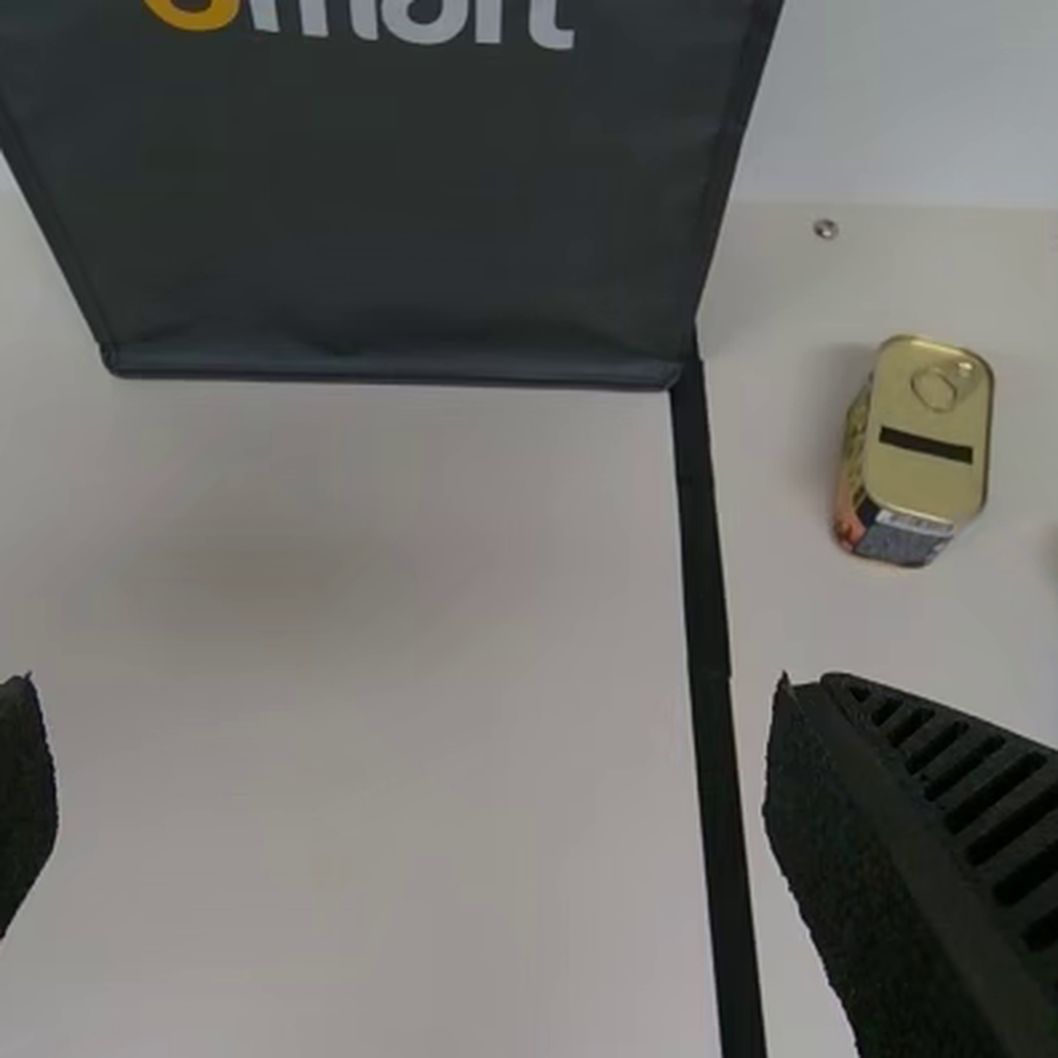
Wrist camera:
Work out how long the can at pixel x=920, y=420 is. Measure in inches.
4.3 in
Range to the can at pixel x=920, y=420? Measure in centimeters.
47.6 cm
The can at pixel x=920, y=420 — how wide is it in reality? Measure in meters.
0.061 m
